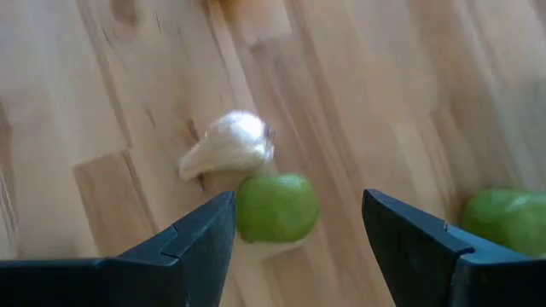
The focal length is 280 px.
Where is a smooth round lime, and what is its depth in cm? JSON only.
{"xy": [275, 200], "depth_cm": 15.2}
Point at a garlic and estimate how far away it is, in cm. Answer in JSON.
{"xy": [235, 148], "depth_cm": 15.7}
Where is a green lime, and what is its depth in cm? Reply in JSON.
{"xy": [505, 212], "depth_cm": 16.3}
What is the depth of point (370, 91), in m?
0.199
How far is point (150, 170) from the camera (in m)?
0.189
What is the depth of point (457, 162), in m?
0.198
